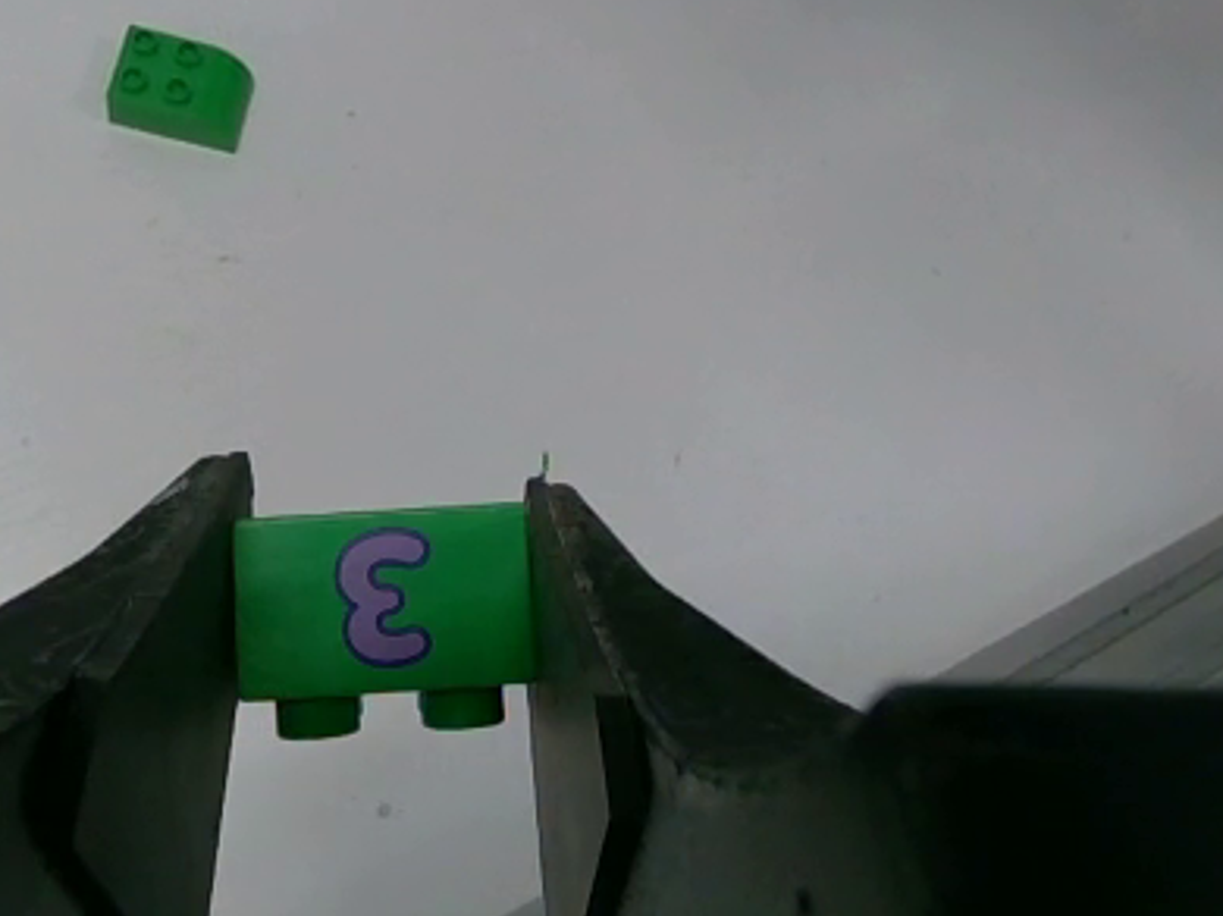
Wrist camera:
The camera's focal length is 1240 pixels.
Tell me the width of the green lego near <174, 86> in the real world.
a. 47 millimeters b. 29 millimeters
a
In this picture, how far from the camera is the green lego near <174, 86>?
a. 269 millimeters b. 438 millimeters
b
